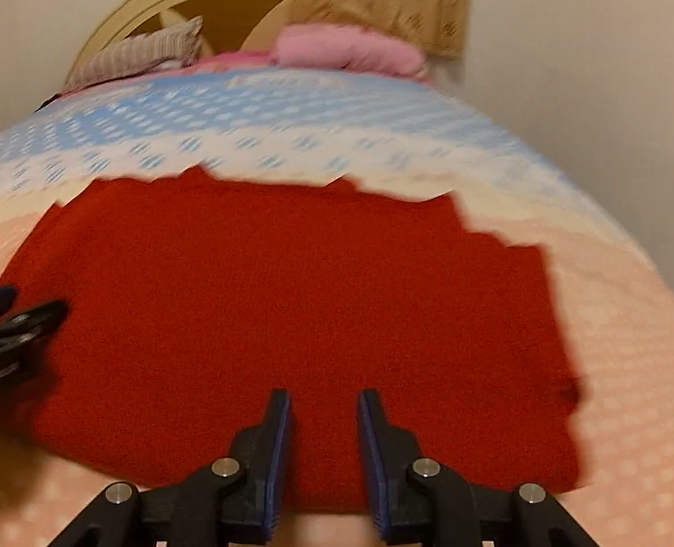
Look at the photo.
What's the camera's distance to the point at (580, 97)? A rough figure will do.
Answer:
121 centimeters
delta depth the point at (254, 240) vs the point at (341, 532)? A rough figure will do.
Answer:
13 centimeters
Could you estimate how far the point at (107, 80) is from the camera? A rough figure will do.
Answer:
108 centimeters
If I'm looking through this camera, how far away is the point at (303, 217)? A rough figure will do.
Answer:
27 centimeters
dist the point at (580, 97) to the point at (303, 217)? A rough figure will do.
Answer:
170 centimeters
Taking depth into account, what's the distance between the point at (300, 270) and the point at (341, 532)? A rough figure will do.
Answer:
15 centimeters
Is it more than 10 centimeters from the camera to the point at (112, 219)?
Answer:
yes
